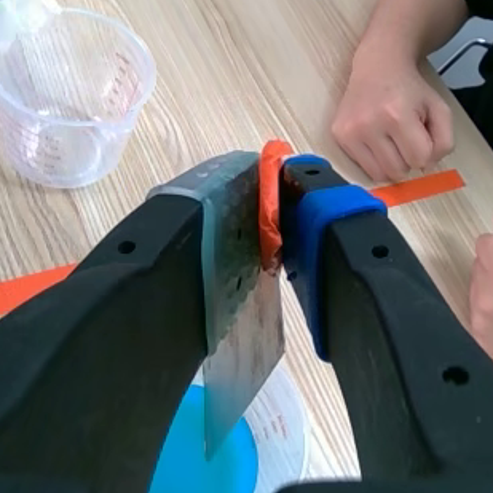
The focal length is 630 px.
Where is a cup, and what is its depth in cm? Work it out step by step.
Position in the image: (72, 75)
Edges: (17, 170), (86, 11)
Apparent size = sqrt((86 - 17)**2 + (170 - 11)**2) = 173 px
Physical size ~ 10.8 cm
Depth = focal length * physical size / apparent size = 630 * 10.8 / 173 = 39.3 cm
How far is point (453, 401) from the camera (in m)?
0.063
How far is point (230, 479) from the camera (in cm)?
32.6
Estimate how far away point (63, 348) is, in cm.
6.7
